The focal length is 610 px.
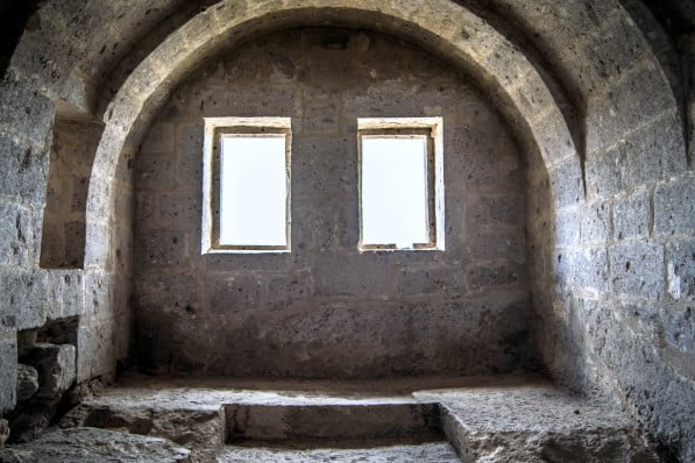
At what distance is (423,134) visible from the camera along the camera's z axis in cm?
371

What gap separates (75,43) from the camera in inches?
91.8

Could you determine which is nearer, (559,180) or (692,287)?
(692,287)

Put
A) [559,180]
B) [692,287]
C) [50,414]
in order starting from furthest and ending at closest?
[559,180] → [50,414] → [692,287]

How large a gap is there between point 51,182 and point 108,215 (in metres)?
0.35

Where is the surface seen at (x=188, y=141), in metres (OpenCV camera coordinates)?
(-0.92, -0.52, 3.48)

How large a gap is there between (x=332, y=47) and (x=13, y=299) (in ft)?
7.31

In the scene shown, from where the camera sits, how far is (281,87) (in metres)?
3.53

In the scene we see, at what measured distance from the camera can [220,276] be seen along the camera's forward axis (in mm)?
3431

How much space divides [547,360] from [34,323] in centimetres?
252

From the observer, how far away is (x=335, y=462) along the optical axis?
2471mm

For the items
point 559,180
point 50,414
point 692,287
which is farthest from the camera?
point 559,180

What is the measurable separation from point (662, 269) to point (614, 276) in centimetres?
37

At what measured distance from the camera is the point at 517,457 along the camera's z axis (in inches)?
85.7

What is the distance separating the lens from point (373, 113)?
3.55m

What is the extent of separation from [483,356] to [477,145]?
1216 mm

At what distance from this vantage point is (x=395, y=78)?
358 cm

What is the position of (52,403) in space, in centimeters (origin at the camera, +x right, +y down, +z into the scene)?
(-121, 71, 246)

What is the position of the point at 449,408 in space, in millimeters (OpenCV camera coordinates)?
(449, 780, 2673)

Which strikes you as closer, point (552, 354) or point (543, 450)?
point (543, 450)

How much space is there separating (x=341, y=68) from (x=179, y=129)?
1.01m

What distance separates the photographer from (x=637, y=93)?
2337 mm

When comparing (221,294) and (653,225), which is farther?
(221,294)
